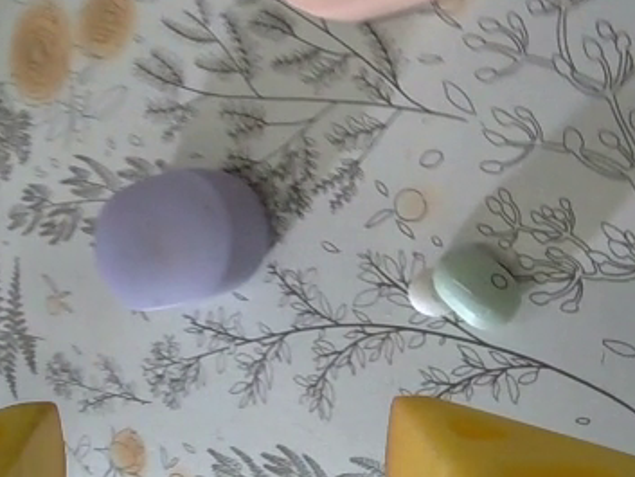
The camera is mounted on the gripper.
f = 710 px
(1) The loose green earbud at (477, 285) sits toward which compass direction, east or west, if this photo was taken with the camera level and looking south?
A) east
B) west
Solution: B)
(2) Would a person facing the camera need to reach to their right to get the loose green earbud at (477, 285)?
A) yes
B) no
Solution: B)
